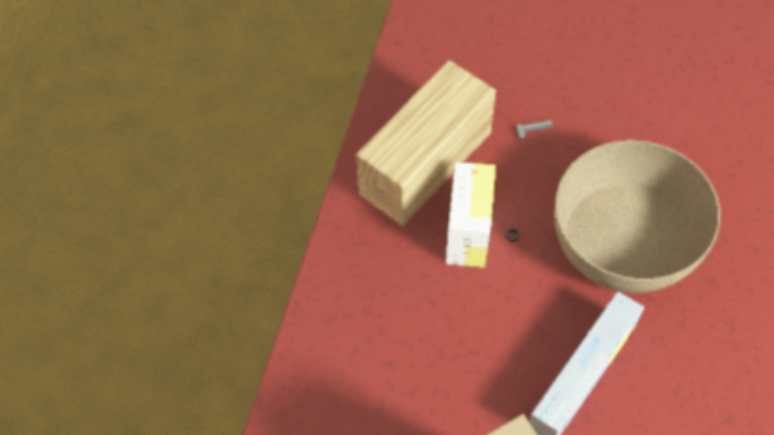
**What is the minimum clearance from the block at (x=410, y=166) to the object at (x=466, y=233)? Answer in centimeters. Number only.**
2.0

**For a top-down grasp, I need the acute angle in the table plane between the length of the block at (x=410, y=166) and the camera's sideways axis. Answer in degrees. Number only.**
50

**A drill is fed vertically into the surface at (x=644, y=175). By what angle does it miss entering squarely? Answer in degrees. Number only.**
67

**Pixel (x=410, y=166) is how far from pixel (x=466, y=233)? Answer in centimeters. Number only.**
8.4

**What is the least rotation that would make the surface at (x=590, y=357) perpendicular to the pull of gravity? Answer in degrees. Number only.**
1

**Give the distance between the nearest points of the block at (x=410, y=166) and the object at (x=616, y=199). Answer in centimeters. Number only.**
10.2

